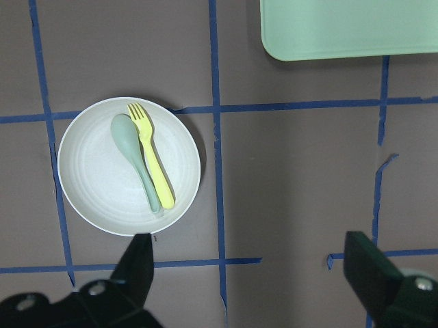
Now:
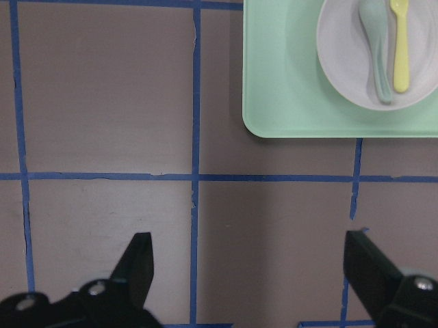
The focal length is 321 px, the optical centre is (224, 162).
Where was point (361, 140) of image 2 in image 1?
[388, 59]
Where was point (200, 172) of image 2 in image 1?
[221, 103]
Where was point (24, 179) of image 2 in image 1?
[49, 120]
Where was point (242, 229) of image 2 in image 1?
[267, 160]
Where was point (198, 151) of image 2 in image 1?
[218, 81]
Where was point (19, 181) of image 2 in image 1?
[44, 122]
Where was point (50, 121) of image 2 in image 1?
[69, 59]
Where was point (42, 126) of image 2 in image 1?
[61, 65]
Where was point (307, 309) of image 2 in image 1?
[337, 241]
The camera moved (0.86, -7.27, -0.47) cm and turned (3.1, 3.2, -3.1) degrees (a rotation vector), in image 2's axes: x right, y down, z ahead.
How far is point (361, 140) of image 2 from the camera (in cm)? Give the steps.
Match in image 1: (388, 59)
Lens distortion: small
With the camera's turn undone = (388, 59) rotated by (-3.1, -3.2, 3.1) degrees = (368, 88)
Parallax in y = 88 - 140 = -52 px
Pixels from centre = 88 - 162 = -74 px
Depth = (focal length * move down - pixels from centre * move ahead) / parallax = (321 * (-7.27) - (-74) * (-0.47)) / (-52) = (-2333.67 - 34.78) / (-52) = -2368.45 / (-52) = 45.5 cm
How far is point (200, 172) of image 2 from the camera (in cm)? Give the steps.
Match in image 1: (221, 103)
Lens distortion: small
With the camera's turn undone = (221, 103) rotated by (-3.1, -3.2, 3.1) degrees = (206, 120)
Parallax in y = 120 - 172 = -52 px
Pixels from centre = 120 - 162 = -42 px
Depth = (focal length * move down - pixels from centre * move ahead) / parallax = (321 * (-7.27) - (-42) * (-0.47)) / (-52) = (-2333.67 - 19.74) / (-52) = -2353.41 / (-52) = 45.3 cm
